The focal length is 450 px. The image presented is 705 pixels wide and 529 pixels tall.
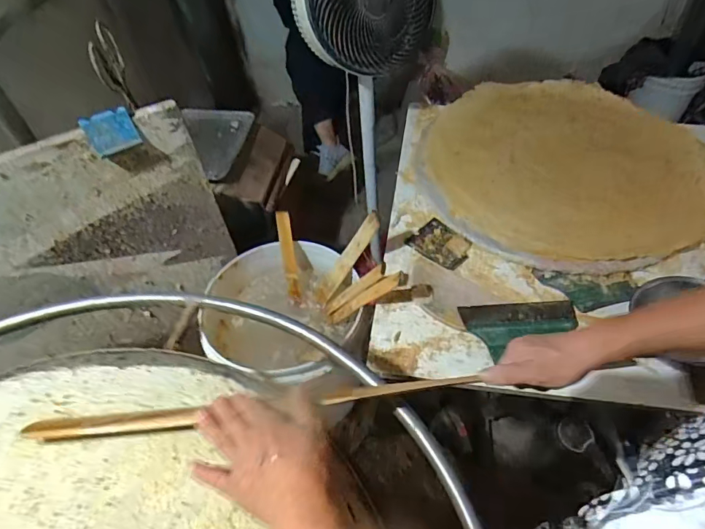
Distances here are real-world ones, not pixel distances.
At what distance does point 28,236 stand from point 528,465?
4.025ft

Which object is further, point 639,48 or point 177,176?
point 639,48

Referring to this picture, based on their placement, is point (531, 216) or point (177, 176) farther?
point (531, 216)

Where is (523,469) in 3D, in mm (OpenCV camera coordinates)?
(470, 561, 1207)

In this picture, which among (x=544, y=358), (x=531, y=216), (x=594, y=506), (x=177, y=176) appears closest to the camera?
(x=594, y=506)

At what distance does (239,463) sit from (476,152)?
847mm

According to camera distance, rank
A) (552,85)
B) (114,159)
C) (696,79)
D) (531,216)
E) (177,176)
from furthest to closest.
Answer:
(696,79)
(552,85)
(531,216)
(177,176)
(114,159)

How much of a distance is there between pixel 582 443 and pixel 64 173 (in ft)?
3.894

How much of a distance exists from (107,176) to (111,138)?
0.211 ft

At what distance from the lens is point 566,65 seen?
2.019 m

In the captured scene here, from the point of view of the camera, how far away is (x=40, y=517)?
44.5 centimetres

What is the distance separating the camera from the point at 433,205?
932 mm

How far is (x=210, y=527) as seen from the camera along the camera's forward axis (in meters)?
0.428

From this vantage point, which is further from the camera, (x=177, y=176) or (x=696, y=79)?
(x=696, y=79)

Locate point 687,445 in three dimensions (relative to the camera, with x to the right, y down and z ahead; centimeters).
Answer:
(19.5, 10.5, 24.8)

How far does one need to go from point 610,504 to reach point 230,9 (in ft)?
8.138

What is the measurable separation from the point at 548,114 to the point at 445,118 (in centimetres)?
25.6

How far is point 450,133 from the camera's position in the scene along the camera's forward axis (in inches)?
41.79

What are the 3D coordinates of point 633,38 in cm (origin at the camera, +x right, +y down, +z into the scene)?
(125.1, -100.4, 189.9)

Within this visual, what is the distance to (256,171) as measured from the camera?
134.3cm

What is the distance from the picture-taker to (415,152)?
1.046 meters

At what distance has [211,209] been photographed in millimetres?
889

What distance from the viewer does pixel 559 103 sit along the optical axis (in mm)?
1088
